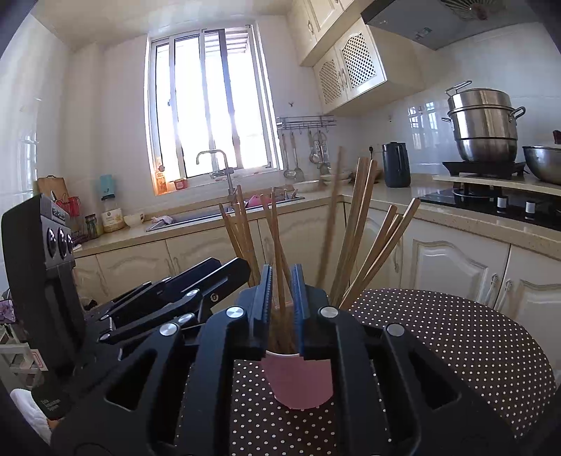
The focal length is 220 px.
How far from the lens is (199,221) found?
0.92 metres

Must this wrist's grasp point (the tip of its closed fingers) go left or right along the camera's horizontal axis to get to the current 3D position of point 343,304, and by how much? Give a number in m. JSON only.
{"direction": "right", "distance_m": 0.047}

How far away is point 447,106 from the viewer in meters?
0.78

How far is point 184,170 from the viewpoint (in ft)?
4.72

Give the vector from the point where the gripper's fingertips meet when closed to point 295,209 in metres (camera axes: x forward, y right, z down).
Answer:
(0.857, 0.064, -0.067)

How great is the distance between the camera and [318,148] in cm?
156.4

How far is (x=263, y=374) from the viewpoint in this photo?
237mm

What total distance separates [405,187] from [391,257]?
412 millimetres

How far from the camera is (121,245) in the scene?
0.80 m

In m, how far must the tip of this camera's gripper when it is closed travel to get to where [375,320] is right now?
0.27

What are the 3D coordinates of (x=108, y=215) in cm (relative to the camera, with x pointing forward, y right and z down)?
(108.9, -113.9, 0.1)

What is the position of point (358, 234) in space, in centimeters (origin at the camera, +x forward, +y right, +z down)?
(13.7, 5.1, 1.3)

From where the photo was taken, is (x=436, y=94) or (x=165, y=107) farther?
(x=165, y=107)

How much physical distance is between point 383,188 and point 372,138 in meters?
0.69

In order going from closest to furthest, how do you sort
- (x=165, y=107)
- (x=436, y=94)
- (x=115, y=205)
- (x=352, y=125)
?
(x=436, y=94) → (x=115, y=205) → (x=165, y=107) → (x=352, y=125)

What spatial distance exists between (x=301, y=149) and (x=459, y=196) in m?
1.16

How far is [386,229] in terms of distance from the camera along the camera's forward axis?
0.501ft

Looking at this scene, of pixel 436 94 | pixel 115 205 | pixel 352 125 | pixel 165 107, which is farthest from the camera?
pixel 352 125

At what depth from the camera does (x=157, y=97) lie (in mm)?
1299

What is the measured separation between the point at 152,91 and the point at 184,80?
267 mm

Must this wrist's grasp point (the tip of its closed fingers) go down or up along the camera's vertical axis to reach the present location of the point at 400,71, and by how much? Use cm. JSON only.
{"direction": "up", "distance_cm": 79.4}

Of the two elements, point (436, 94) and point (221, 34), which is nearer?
point (436, 94)

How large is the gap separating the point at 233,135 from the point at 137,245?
103.9 cm

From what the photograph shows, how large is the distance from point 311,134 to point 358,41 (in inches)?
31.45

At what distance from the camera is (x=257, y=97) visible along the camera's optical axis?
4.921ft

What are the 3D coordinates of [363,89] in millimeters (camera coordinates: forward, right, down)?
(1013, 463, -714)

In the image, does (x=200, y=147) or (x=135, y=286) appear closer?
(x=135, y=286)
